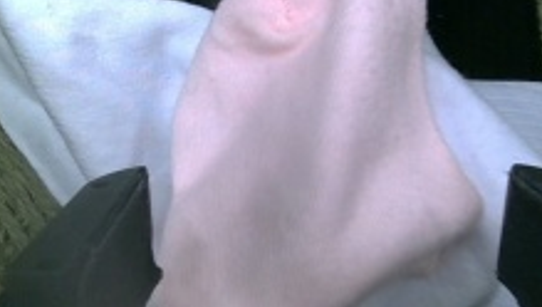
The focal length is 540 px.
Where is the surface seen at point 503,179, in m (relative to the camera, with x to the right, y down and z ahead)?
(0.055, 0.006, 0.125)

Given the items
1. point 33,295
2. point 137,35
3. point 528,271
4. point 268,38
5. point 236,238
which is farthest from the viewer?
point 137,35

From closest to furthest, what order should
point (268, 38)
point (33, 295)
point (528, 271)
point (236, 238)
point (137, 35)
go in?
point (33, 295)
point (528, 271)
point (236, 238)
point (268, 38)
point (137, 35)

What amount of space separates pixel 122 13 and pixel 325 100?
0.229 ft

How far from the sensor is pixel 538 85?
14.9cm

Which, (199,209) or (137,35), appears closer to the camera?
(199,209)

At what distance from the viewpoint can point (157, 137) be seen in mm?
156

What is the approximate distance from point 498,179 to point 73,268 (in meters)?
0.10

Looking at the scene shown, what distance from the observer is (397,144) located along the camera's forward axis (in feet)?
0.37

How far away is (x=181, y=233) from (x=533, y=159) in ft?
0.28

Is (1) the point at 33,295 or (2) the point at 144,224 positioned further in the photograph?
(2) the point at 144,224

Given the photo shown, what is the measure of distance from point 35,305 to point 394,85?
8.1 centimetres

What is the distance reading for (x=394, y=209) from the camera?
106mm

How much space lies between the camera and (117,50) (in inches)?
5.95

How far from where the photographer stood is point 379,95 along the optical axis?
0.368 ft

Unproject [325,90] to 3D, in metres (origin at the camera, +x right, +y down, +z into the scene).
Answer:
(0.012, -0.013, 0.114)

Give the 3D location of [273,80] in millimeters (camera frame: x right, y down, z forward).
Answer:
(1, -17, 128)

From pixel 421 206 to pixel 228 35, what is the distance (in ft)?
0.20

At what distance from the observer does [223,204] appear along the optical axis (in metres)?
0.12

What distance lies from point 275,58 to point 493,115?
0.06 m

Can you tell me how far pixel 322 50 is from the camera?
12.0 cm

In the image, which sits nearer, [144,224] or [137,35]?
[144,224]

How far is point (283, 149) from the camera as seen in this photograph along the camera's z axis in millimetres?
115
